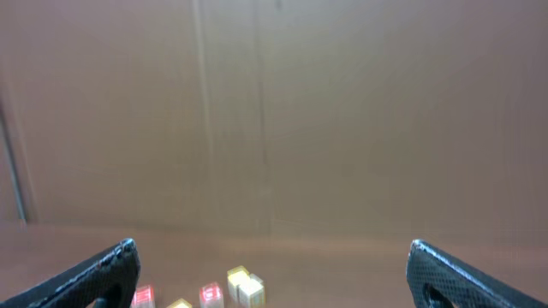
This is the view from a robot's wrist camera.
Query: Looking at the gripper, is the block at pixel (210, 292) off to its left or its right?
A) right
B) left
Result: B
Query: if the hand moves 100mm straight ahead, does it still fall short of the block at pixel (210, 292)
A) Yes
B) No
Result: A
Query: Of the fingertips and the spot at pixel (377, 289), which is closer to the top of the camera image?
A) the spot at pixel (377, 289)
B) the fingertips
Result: B
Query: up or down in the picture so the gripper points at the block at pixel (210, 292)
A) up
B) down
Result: B
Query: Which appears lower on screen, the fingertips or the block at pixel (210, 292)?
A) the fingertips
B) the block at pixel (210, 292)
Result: B
